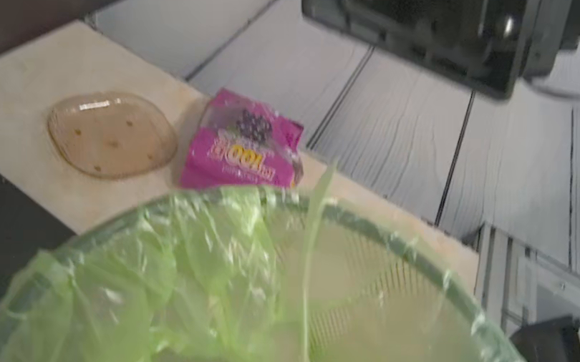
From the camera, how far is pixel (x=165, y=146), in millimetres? The depth is 605 millimetres.
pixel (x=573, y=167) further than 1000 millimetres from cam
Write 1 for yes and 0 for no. 0
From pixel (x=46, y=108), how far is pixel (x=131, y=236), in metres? Straight line: 0.449 metres.
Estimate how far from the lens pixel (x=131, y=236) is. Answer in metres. 0.206 metres from the camera.
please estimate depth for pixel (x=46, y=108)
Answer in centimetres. It's roughly 58.0 centimetres from the lens.
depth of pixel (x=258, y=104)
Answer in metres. Roughly 0.630 metres.
